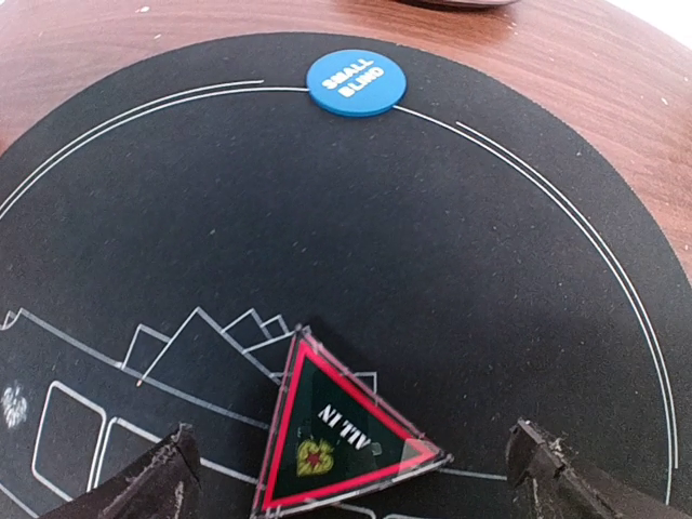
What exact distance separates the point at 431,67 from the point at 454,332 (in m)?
0.14

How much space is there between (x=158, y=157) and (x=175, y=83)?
52mm

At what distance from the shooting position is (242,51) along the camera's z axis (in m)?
0.18

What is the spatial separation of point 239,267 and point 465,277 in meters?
0.09

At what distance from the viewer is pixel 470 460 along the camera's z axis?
111 millimetres

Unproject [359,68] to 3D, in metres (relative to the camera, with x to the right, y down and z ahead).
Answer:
(0.004, -0.096, 0.170)

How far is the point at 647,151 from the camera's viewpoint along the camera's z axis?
0.17 m

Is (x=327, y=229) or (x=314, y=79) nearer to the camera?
(x=327, y=229)

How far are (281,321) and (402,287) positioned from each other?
0.05m

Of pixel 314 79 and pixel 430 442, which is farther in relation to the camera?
pixel 314 79

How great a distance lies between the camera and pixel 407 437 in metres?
0.11

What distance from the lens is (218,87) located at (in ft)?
0.56

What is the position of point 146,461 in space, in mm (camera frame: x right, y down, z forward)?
(-48, 48, 68)

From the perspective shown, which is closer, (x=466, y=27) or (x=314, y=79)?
(x=314, y=79)

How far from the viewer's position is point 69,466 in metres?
0.10

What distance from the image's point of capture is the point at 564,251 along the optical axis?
141 millimetres

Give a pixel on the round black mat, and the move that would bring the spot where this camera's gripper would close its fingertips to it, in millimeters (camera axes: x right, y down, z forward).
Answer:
[454, 248], offset (39, -58, 48)

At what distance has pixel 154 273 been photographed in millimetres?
132
